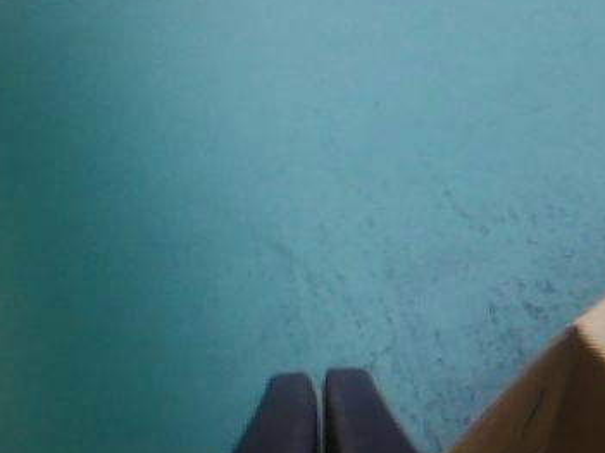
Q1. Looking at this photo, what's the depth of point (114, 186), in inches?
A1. The camera is 19.8 inches from point (114, 186).

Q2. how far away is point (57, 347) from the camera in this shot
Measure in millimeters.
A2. About 463 millimeters.

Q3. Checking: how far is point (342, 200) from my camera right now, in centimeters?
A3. Looks like 49.1 centimeters.

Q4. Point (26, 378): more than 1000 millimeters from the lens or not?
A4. No.

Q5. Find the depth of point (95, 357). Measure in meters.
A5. Depth: 0.459 meters.

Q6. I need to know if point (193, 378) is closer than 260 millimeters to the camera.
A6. No.

